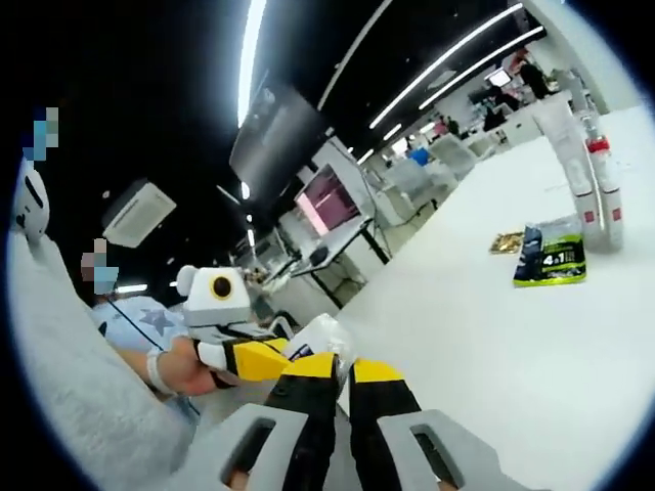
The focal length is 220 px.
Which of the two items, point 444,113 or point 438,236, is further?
point 444,113

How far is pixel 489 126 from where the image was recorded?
1.691 meters

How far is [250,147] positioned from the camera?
0.784 meters

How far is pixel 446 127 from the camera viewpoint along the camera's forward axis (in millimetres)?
4623

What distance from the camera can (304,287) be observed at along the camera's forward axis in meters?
1.872

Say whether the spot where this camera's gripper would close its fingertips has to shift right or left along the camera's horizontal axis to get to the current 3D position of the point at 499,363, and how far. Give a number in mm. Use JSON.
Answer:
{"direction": "right", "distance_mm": 156}

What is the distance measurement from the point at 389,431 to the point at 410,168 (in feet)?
9.735

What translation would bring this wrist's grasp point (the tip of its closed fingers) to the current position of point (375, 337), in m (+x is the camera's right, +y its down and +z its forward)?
(0.050, 0.092, 0.247)

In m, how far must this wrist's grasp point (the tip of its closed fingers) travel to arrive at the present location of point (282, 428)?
0.088

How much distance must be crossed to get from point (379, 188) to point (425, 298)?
3710 mm

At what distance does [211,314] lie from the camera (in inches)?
7.49

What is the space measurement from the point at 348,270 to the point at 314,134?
175.6 cm

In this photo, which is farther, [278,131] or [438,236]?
[278,131]

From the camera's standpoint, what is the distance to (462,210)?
1.914ft

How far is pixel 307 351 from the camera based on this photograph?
0.125m

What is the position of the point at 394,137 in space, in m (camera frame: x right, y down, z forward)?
(1.390, -3.109, 4.939)

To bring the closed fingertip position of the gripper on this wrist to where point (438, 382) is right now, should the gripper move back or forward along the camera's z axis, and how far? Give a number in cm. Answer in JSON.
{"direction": "forward", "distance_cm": 7.5}

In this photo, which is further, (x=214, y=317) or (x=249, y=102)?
(x=249, y=102)

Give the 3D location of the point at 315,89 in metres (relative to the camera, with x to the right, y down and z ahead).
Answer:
(-0.394, -2.570, 2.590)

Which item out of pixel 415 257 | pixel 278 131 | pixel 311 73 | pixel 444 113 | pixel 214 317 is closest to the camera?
pixel 214 317

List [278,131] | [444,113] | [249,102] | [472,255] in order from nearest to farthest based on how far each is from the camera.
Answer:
[472,255]
[278,131]
[249,102]
[444,113]

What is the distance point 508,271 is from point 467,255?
12.6 cm

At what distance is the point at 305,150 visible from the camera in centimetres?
65.8

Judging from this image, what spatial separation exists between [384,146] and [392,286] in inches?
215.48

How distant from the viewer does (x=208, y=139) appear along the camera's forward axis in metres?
2.051

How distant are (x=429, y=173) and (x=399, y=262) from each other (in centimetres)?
236.6

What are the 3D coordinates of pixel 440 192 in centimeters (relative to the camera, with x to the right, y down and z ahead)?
(125.6, -80.6, 246.0)
